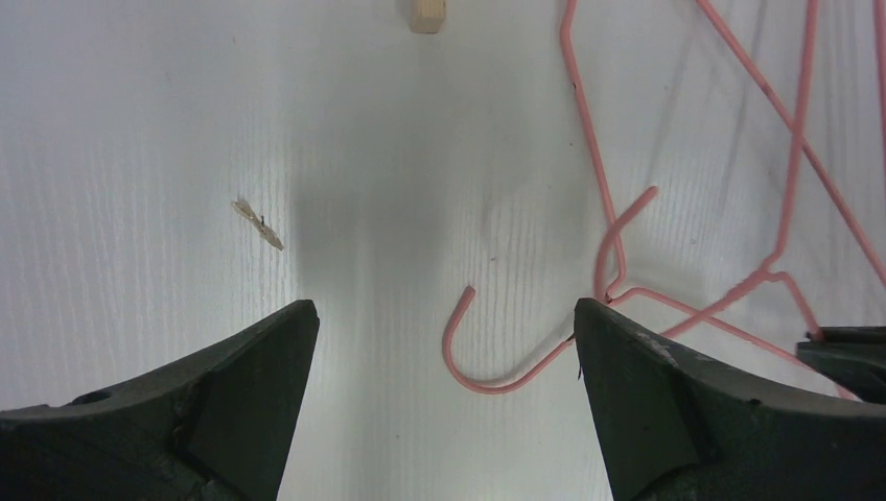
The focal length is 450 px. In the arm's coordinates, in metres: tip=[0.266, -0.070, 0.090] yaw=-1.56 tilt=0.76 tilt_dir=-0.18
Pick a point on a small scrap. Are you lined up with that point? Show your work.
Small scrap: at (241, 206)
Where the gripper would land if it went straight down: (417, 266)
Offset right in the picture ≈ -0.082 m
Offset up in the picture ≈ 0.032 m
Picture right, in the arm's axes = (cos(yaw), sin(yaw)) = (cos(-1.56), sin(-1.56)) = (0.011, -1.000)
Picture up, in the arm's axes = (-sin(yaw), cos(yaw)) = (1.000, 0.011)
Move = offset right × picture right + offset up × picture up = -0.082 × (0.011, -1.000) + 0.032 × (1.000, 0.011) = (0.031, 0.082) m
Goal = tip + move = (0.266, -0.070) + (0.031, 0.082) = (0.297, 0.012) m
Distance to move = √(0.031² + 0.082²) = 0.088 m
Lined up (within 0.02 m)? 0.088 ≥ 0.02, so no
